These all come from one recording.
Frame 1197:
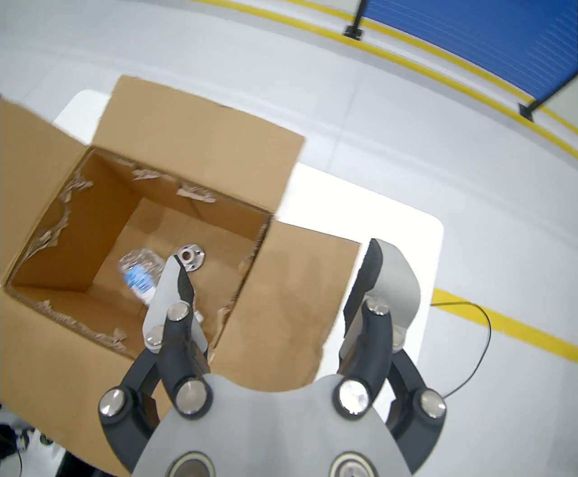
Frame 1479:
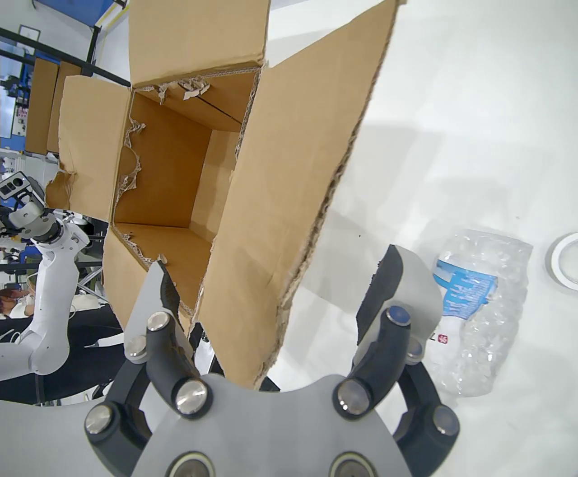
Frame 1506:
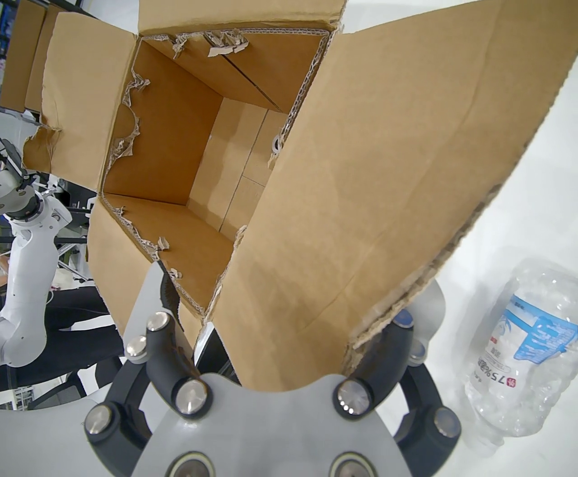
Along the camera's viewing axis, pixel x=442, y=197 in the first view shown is 126.6 cm out.
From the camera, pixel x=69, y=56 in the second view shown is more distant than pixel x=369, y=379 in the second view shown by 57.8 cm.
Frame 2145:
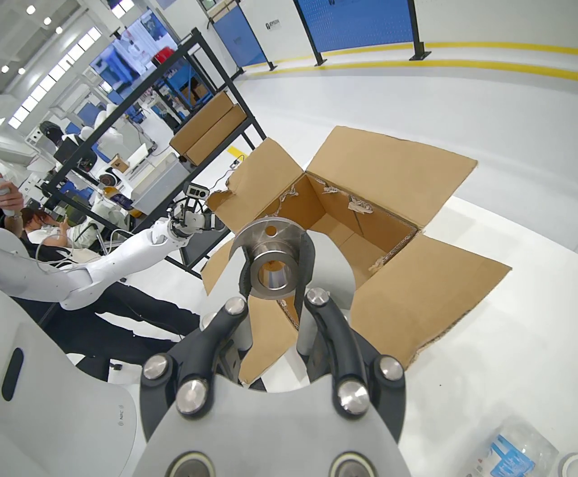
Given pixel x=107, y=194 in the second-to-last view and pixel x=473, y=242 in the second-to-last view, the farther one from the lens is pixel x=107, y=194 in the second-to-last view.
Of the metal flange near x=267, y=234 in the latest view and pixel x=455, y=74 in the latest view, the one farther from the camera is pixel x=455, y=74 in the latest view.
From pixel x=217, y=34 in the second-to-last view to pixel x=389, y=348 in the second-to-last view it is 29.9 cm.
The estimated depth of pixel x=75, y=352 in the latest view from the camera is 78.5 cm.
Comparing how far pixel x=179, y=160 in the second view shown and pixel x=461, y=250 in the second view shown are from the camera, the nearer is pixel x=461, y=250 in the second view shown.
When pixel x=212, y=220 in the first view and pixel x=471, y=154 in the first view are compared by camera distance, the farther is pixel x=471, y=154 in the first view.
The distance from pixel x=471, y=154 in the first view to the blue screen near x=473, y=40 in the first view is 80.7 cm.
